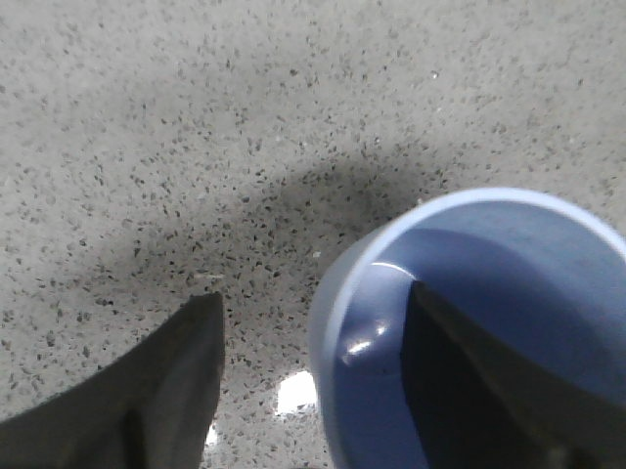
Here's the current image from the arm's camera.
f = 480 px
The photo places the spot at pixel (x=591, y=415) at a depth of 6.7 centimetres.
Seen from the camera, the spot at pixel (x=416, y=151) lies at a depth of 21.2 centimetres.
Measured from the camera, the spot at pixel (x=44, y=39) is 19.8 centimetres away.
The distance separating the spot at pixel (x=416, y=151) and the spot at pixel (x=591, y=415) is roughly 15.5 centimetres.
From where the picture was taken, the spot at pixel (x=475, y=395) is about 8.0 centimetres away.
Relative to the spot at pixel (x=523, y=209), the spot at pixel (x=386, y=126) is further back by 10.3 centimetres.
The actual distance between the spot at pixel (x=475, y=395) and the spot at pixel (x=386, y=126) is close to 14.8 centimetres.
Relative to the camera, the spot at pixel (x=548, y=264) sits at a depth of 12.7 centimetres.
